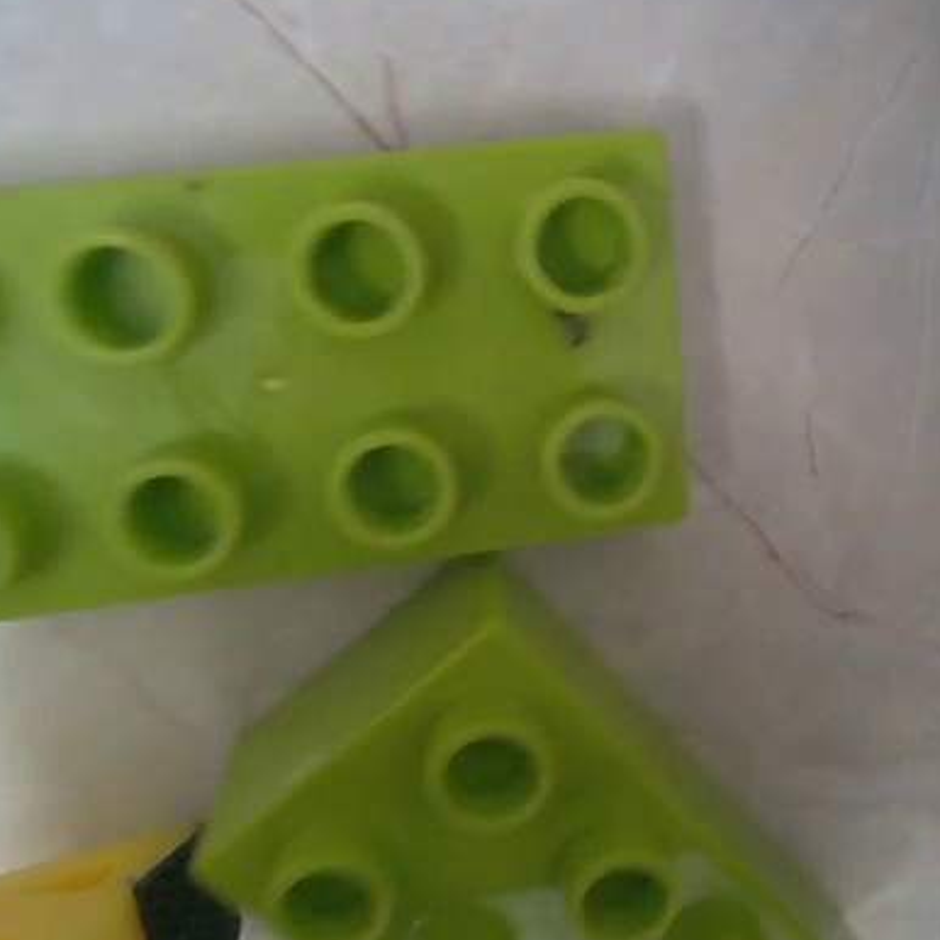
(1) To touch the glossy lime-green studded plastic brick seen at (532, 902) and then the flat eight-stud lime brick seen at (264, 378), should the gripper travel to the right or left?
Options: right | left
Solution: left
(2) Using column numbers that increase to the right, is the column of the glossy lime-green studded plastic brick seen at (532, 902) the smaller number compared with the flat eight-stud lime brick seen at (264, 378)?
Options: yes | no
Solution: no
